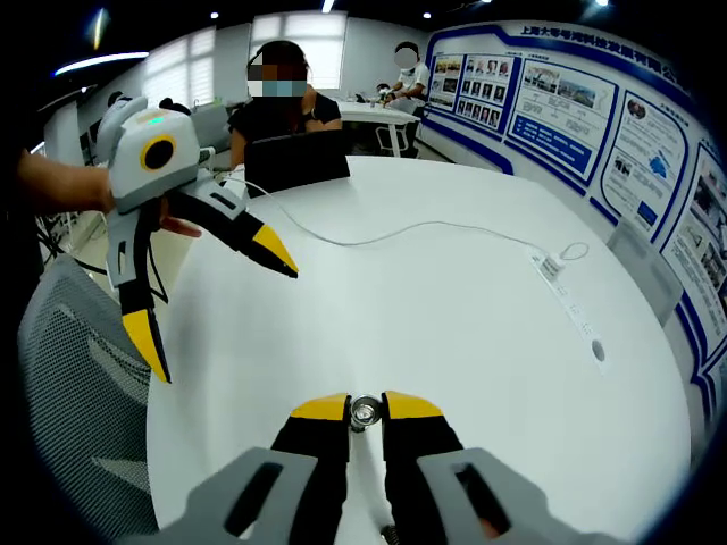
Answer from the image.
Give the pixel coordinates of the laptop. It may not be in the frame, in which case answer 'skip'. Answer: (297, 158)
